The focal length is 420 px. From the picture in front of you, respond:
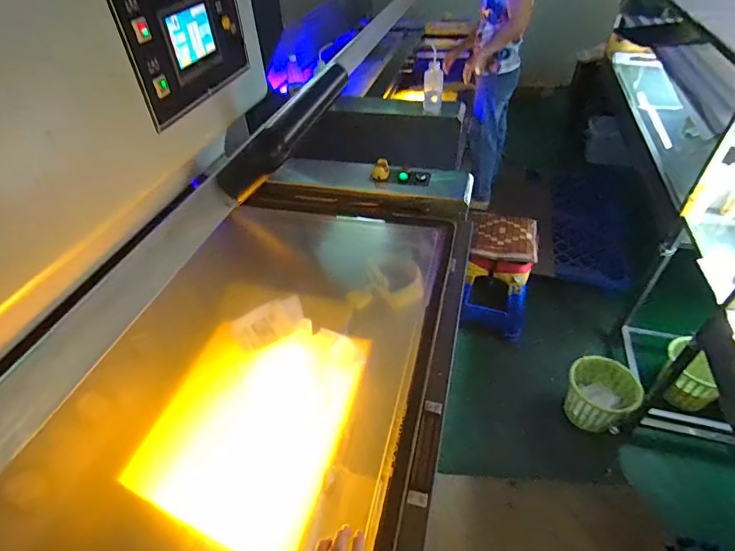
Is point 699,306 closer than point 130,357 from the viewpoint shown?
No

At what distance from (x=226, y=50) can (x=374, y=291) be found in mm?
753

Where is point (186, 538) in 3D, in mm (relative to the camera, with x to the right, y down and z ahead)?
(-345, 502, 777)

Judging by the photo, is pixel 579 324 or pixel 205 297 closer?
pixel 205 297

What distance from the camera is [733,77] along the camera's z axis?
153.6 centimetres

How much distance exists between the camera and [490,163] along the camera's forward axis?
98.44 inches

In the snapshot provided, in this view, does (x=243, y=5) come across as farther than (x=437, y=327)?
Yes

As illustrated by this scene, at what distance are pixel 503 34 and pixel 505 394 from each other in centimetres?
173.6

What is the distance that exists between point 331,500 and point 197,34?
103.7 centimetres

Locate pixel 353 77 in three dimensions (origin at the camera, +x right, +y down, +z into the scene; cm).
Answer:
(-6.7, -90.7, 195.4)

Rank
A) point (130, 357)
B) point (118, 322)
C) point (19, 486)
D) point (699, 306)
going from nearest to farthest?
1. point (118, 322)
2. point (19, 486)
3. point (130, 357)
4. point (699, 306)

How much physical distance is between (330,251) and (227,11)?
67.2cm

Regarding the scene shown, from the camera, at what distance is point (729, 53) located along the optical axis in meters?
1.538

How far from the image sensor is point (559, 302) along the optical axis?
6.674ft

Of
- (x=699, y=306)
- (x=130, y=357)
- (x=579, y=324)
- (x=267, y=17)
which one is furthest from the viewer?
(x=579, y=324)

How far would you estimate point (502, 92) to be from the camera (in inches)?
90.82

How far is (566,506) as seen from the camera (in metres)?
1.396

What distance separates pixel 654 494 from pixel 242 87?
1923 mm

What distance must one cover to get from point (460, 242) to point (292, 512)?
785mm

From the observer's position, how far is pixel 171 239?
28.9cm

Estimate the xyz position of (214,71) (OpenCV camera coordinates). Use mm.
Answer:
(-369, -488, 1012)

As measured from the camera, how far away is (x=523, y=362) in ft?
6.540

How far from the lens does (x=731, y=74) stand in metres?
1.548
